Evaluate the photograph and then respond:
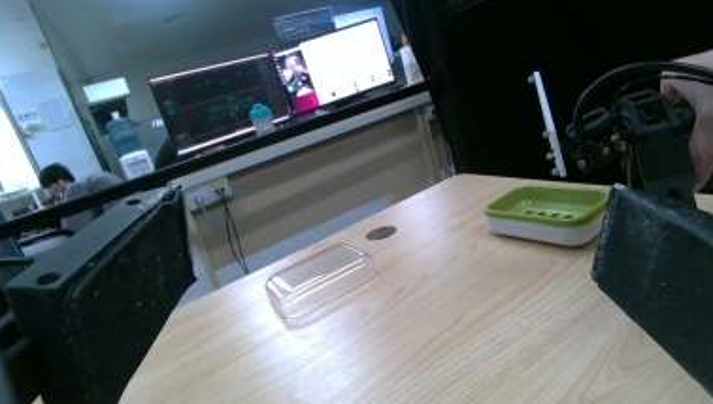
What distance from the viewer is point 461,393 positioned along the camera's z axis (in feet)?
1.011

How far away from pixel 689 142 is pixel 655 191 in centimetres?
4.1

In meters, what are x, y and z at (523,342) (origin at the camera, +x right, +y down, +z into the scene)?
(0.137, 0.115, 0.339)

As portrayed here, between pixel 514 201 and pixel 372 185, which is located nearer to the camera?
pixel 514 201

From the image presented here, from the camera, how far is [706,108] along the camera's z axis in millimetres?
280

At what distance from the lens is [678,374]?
0.275 meters

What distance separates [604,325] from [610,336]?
14 millimetres

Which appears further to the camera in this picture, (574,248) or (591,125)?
(574,248)

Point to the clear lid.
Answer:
(319,280)

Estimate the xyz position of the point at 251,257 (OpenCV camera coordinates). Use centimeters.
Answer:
(-41.1, 21.8, 160.1)

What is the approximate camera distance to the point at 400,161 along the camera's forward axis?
1801 mm

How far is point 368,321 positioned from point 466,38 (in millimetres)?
948

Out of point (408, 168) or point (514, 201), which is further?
point (408, 168)

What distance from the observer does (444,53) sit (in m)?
1.113

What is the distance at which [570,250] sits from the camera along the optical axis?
0.450 meters

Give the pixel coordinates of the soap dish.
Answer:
(547, 214)

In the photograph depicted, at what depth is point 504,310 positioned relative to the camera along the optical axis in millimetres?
386

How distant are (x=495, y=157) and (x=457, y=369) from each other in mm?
959

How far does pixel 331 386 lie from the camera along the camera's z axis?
0.353 metres
